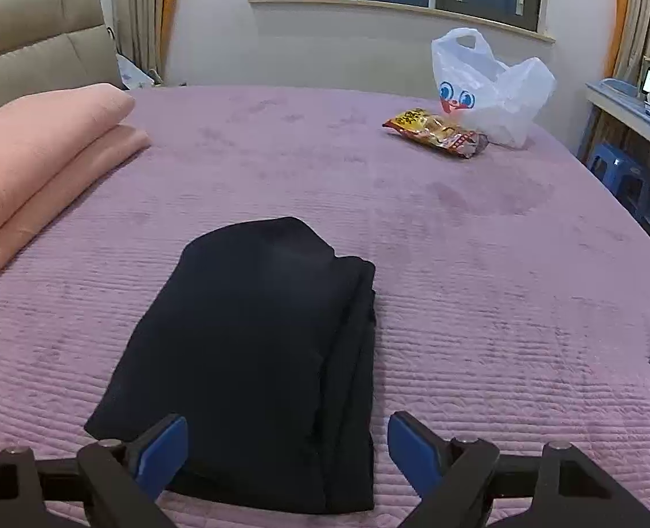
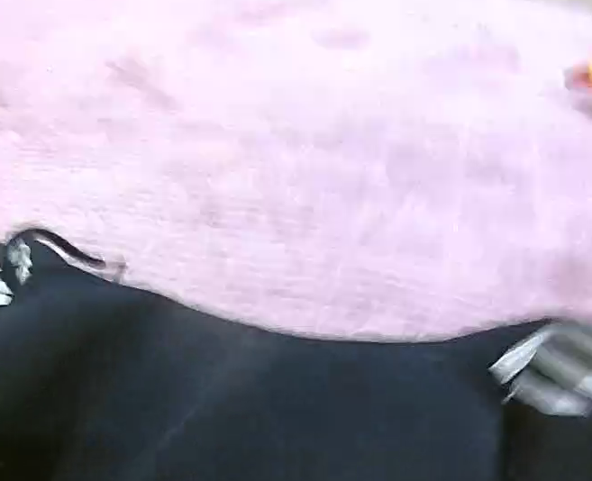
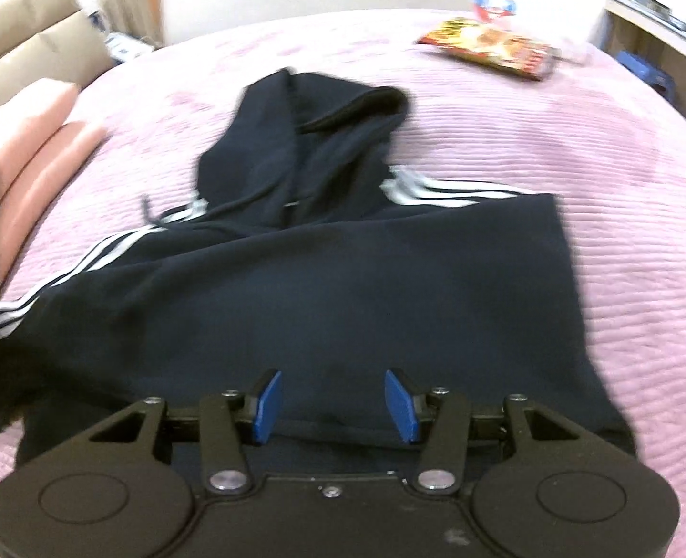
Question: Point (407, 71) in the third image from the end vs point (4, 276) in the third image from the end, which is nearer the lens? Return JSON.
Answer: {"answer": "point (4, 276) in the third image from the end"}

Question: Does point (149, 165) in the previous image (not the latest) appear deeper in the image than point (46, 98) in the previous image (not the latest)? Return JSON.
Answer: {"answer": false}

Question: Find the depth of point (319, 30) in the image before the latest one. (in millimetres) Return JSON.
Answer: {"answer_mm": 838}

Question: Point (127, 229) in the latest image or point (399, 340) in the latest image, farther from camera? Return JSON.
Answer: {"answer": "point (127, 229) in the latest image"}

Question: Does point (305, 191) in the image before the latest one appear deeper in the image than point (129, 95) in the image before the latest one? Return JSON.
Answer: {"answer": false}

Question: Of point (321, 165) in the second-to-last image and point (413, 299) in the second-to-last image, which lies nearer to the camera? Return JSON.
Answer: {"answer": "point (413, 299) in the second-to-last image"}

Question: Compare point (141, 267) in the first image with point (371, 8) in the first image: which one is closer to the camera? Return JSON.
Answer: {"answer": "point (141, 267) in the first image"}

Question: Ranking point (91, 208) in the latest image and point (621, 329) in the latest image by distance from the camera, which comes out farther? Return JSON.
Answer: {"answer": "point (91, 208) in the latest image"}

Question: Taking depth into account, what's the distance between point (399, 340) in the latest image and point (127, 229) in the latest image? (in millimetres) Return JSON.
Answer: {"answer_mm": 347}

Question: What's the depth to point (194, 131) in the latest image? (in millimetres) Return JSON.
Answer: {"answer_mm": 490}

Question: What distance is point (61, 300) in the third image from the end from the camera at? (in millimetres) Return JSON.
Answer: {"answer_mm": 522}

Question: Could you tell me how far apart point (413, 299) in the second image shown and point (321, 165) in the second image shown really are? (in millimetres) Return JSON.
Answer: {"answer_mm": 171}

